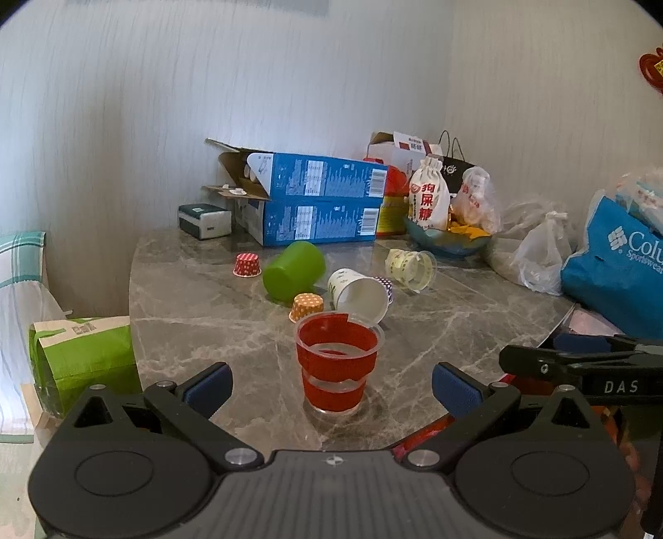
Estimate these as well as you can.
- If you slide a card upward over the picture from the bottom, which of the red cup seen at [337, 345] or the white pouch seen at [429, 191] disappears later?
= the white pouch
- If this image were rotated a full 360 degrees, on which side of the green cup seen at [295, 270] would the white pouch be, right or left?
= right
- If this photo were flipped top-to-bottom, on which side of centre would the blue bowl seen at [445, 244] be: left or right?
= right
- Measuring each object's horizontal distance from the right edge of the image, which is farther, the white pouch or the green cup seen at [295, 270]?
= the green cup
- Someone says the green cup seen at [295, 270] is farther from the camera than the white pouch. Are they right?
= no
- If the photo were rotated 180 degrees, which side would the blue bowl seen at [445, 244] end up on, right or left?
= left
